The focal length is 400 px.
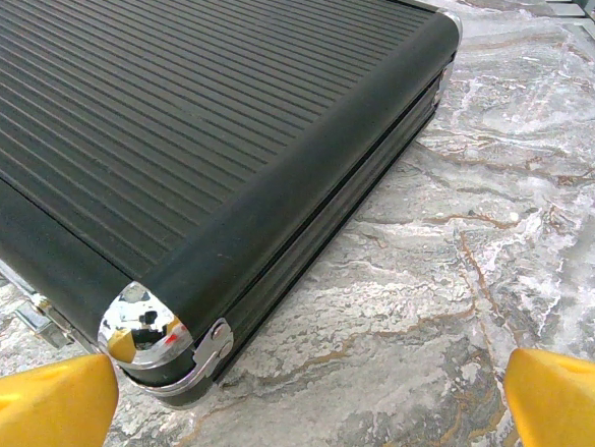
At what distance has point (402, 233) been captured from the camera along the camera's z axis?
7.43 inches

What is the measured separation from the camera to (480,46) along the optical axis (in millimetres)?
294

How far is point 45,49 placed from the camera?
164 mm

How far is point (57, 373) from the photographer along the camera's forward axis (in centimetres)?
8.2

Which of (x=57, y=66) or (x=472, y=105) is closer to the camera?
(x=57, y=66)

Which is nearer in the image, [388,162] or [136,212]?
[136,212]

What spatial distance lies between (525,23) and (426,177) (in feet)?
0.689

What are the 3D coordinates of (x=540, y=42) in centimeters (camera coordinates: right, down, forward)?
(18.8, -14.0, 29.8)

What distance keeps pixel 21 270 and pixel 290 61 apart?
117 millimetres

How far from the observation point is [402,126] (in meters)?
0.174

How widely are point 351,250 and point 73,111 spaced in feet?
0.404

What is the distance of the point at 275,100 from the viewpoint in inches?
5.68

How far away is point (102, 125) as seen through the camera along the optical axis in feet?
0.443

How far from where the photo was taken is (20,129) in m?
0.134

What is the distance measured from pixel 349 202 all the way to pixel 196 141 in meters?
0.066

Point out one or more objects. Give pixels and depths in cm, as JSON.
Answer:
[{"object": "black case", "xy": [184, 109], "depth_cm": 14.1}]

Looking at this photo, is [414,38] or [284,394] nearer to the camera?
[284,394]

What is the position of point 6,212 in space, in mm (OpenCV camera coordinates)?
(-82, -3, 113)
